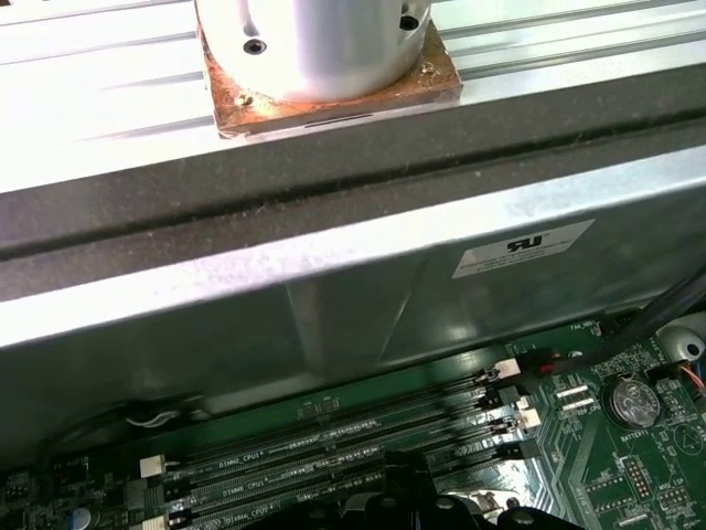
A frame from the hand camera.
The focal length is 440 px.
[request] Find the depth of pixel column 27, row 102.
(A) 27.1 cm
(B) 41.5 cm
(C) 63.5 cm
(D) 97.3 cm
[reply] (A)
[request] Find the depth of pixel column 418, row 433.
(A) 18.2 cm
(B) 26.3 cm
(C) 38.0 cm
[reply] (A)
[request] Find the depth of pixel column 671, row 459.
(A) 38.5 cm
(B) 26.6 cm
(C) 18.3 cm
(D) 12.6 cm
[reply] (C)
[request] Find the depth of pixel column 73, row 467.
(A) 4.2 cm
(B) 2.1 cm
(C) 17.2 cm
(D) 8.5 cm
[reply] (C)
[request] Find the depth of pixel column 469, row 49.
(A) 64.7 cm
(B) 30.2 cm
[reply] (B)
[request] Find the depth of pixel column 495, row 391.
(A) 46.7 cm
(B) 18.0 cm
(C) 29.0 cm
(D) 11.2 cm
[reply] (B)
